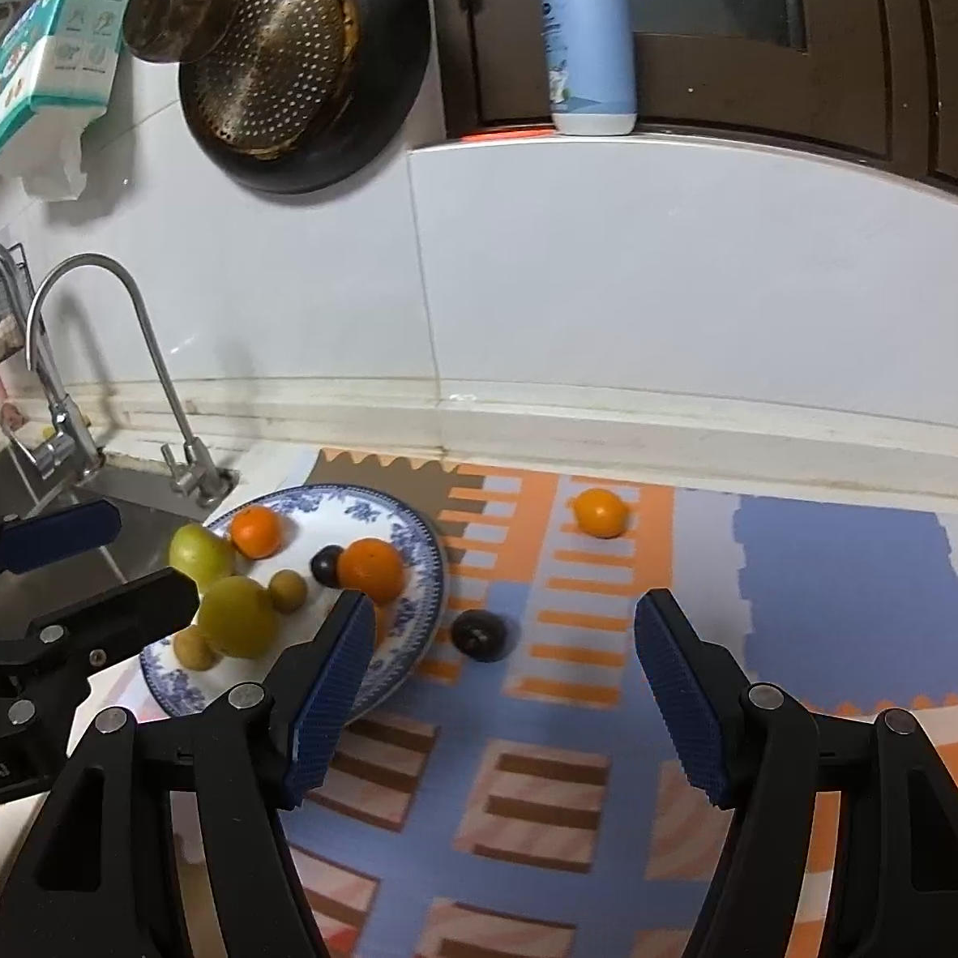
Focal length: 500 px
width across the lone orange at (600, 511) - 32 millimetres
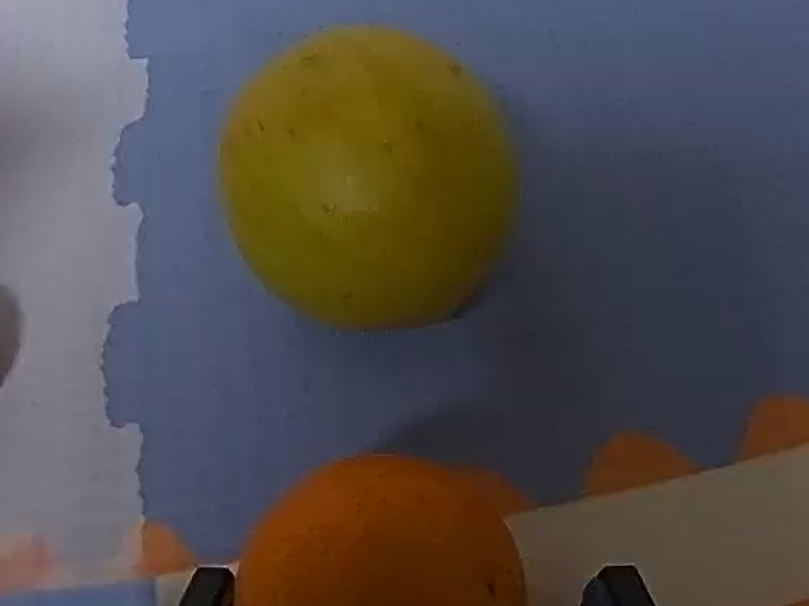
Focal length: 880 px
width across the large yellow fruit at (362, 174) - 47 millimetres
